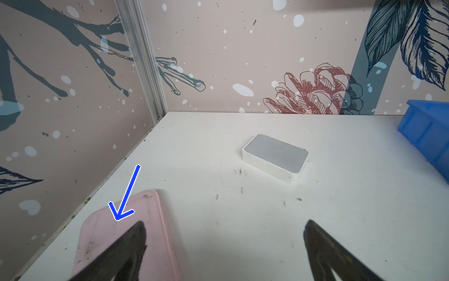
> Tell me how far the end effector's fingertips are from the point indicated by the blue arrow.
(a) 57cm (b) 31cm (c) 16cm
c
